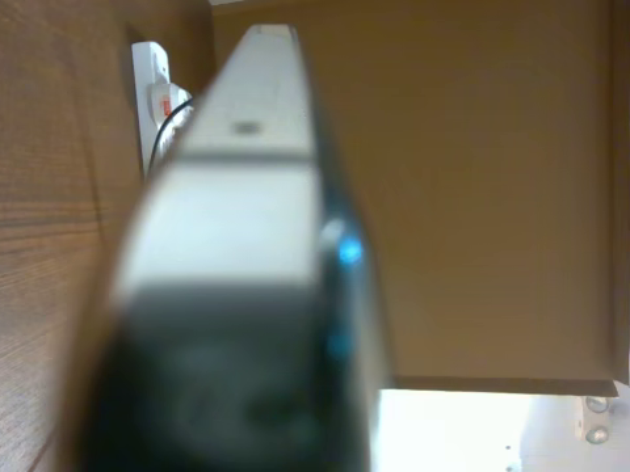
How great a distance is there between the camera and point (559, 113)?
0.836 m

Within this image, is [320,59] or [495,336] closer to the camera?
[320,59]

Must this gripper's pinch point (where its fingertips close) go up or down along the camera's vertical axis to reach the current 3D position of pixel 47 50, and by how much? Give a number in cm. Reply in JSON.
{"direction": "up", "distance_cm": 19.0}

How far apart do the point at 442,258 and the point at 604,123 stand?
0.382 metres

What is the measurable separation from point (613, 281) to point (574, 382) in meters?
0.219

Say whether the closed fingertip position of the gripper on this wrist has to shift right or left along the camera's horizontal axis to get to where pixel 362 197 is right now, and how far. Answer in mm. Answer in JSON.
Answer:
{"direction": "right", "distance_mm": 104}

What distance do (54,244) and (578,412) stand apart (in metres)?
2.578

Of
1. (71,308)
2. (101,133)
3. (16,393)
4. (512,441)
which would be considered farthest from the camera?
(512,441)

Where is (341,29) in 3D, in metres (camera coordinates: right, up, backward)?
(0.051, 0.401, -0.833)

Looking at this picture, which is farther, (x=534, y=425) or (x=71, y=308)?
(x=534, y=425)

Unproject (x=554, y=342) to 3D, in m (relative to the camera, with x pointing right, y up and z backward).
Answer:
(0.483, -0.217, -0.903)

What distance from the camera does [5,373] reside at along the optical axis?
27.3 cm

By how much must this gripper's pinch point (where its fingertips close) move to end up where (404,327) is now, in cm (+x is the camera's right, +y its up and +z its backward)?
(19.7, -15.8, -82.3)

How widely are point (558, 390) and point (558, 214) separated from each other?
1.188 feet

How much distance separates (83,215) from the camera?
374 mm

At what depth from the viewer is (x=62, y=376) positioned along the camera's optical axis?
33.2 cm

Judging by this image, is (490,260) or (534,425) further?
(534,425)

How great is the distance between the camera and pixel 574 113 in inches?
32.90

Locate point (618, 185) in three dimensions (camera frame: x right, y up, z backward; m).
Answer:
(0.569, 0.095, -0.847)

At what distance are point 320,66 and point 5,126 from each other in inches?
25.80

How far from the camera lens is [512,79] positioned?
2.728ft

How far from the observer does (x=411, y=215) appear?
0.873 meters

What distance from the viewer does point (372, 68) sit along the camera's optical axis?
83.7cm

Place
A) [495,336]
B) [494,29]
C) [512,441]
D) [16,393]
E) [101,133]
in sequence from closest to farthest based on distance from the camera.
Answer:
[16,393] < [101,133] < [494,29] < [495,336] < [512,441]

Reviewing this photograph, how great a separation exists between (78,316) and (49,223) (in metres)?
0.088

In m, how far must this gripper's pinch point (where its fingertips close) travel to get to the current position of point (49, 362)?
0.307

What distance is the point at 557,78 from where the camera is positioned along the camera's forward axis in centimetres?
83.0
